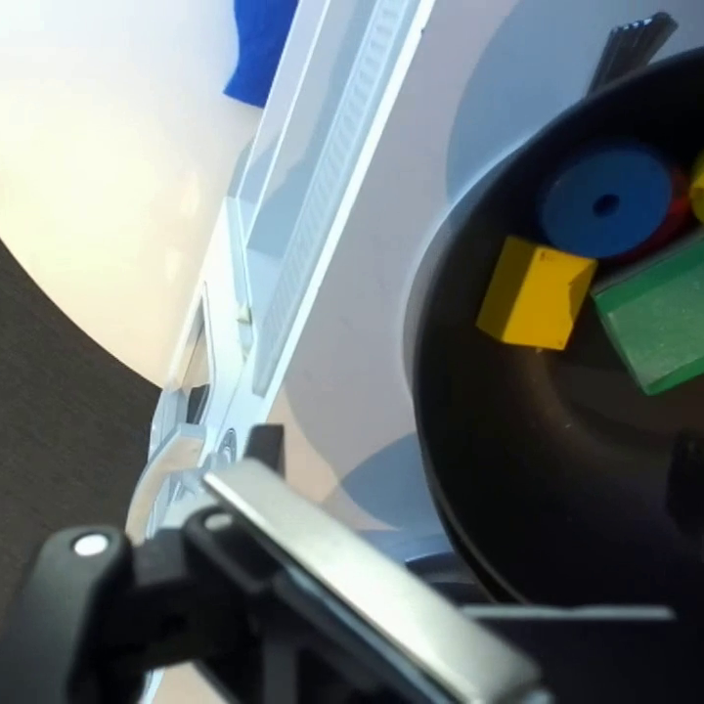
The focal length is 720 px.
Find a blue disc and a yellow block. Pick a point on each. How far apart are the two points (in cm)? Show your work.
Blue disc: at (604, 201), depth: about 26.1 cm
Yellow block: at (539, 285), depth: about 26.5 cm
Gap in the image plane: about 3.7 cm
Depth gap = 26.5 - 26.1 = 0.4 cm
Total distance = sqrt(gap in the image plane^2 + depth gap^2) = sqrt(3.7^2 + 0.4^2) = 3.7 cm
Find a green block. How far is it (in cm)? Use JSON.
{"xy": [678, 306], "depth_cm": 26.8}
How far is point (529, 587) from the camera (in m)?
0.266
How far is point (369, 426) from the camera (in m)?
0.300
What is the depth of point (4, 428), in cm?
163.3
